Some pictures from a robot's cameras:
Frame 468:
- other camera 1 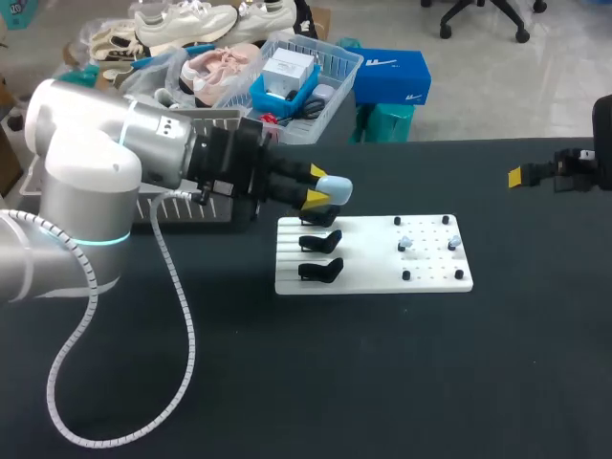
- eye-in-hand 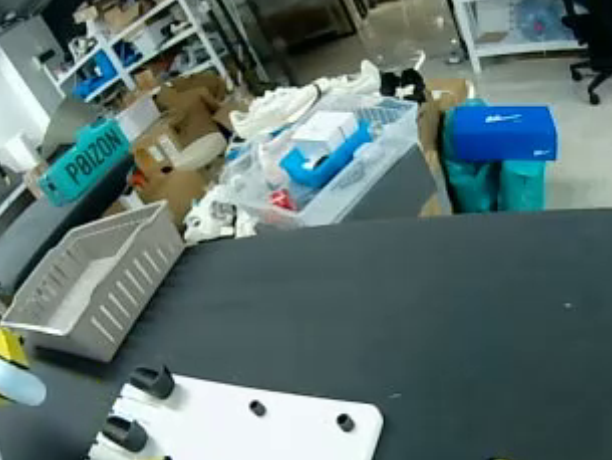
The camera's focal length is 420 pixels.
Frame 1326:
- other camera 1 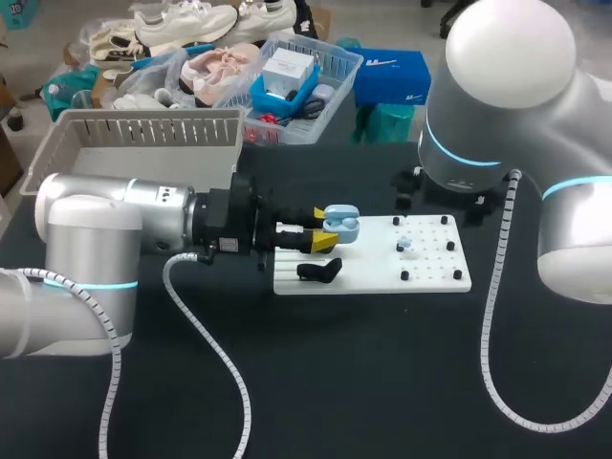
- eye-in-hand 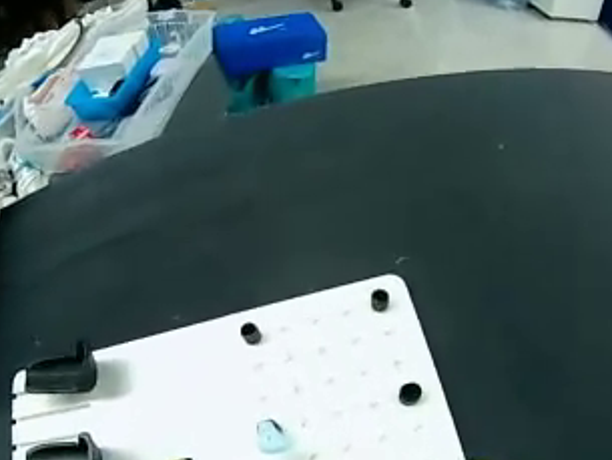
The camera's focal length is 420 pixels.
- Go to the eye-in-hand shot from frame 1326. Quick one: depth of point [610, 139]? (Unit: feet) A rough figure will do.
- 1 foot
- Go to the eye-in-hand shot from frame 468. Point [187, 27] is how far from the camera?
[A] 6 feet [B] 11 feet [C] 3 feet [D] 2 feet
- [B] 11 feet
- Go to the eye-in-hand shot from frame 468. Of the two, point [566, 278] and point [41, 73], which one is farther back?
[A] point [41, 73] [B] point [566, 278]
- [A] point [41, 73]
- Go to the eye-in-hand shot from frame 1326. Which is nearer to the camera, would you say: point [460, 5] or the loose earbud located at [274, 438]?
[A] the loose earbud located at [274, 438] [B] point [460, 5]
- [A] the loose earbud located at [274, 438]
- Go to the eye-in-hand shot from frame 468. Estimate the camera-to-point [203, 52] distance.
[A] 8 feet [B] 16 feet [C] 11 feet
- [C] 11 feet
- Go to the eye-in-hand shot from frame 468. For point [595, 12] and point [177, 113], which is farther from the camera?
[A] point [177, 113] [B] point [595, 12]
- [A] point [177, 113]
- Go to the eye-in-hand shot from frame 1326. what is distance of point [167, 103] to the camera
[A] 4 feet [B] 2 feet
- [B] 2 feet
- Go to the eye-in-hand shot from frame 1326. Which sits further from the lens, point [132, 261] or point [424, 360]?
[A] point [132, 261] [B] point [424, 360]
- [A] point [132, 261]
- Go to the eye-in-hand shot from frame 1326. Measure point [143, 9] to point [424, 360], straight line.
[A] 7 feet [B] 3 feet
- [B] 3 feet
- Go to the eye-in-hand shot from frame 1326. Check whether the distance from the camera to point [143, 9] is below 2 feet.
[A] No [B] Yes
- [A] No
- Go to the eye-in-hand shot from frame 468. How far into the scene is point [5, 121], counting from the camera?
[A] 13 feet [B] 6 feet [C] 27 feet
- [A] 13 feet
